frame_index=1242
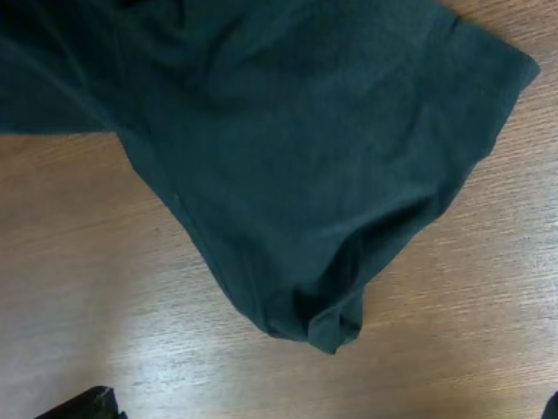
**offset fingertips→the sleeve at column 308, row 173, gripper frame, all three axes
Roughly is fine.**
13 millimeters left, 1 millimeter up and 169 millimeters forward from the fingertips.

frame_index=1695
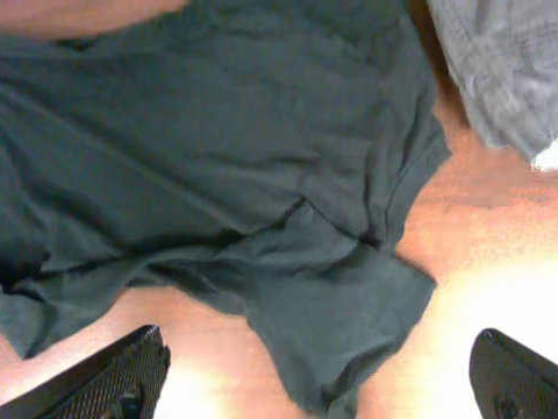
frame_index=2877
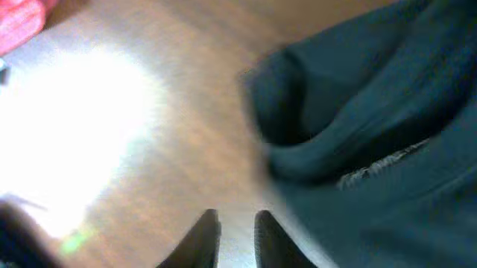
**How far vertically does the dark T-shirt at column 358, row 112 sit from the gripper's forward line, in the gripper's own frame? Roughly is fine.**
Nudge it 17 millimeters up.

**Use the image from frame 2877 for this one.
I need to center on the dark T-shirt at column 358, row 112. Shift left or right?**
Right, no doubt.

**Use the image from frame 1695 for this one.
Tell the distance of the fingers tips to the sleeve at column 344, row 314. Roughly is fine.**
314 millimeters from the fingertips.

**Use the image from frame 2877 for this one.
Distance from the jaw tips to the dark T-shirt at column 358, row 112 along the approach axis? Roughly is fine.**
Something like 81 millimeters.

